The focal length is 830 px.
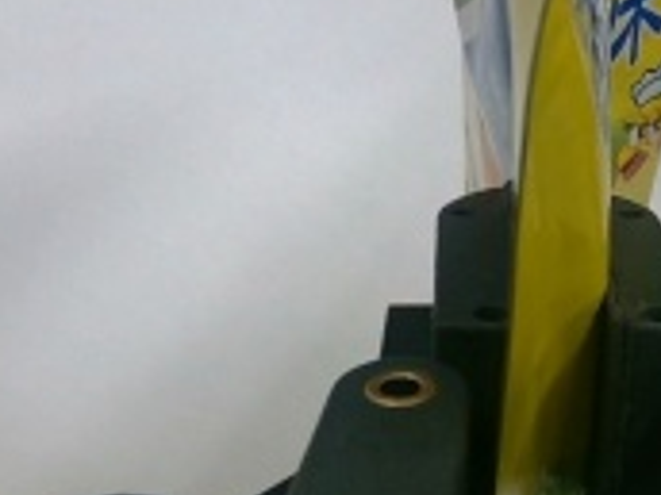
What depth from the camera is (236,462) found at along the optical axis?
21.8 centimetres

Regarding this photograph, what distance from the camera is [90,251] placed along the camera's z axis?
284 mm

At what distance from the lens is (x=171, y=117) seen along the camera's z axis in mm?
342

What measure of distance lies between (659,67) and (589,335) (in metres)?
0.064

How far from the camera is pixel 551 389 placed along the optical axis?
0.265ft

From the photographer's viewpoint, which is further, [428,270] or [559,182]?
[428,270]

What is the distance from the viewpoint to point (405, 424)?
7.2cm

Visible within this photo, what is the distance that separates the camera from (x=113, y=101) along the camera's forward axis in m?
0.354

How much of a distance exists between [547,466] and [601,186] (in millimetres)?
30

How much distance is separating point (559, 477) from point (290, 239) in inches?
7.97

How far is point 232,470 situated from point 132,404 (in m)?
0.036

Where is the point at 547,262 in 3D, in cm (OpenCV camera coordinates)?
(2.1, 0.1, 7.7)

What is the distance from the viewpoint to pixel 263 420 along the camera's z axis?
0.228 meters

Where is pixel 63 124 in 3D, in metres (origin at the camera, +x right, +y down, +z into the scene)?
(-0.099, -0.046, 0.342)

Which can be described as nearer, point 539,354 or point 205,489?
point 539,354

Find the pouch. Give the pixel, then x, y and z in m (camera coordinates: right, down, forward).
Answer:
[559,201], at (0.021, -0.004, 0.076)

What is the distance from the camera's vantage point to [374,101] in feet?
1.130

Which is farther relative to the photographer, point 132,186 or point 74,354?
point 132,186
